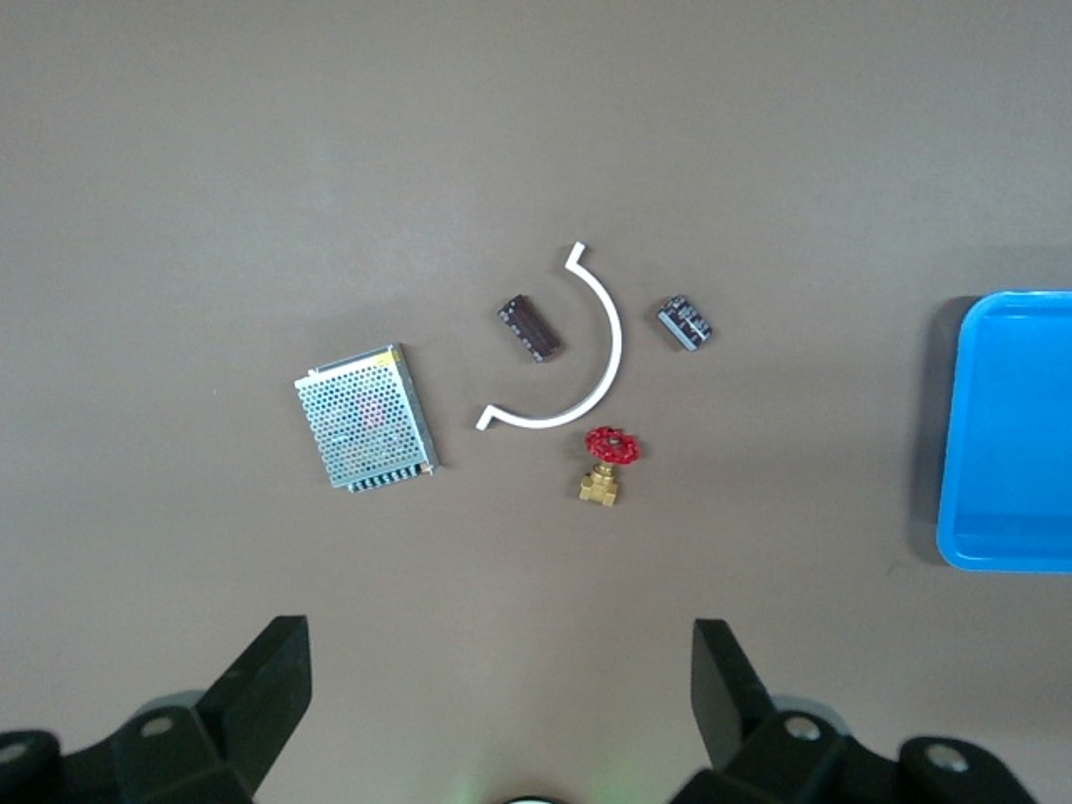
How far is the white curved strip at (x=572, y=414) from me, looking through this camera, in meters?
I'd estimate 0.615 meters.

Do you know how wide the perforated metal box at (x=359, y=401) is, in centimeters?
I'd put it at 10.5 centimeters.

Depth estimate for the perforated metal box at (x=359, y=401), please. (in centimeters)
It's about 61.3 centimeters away.

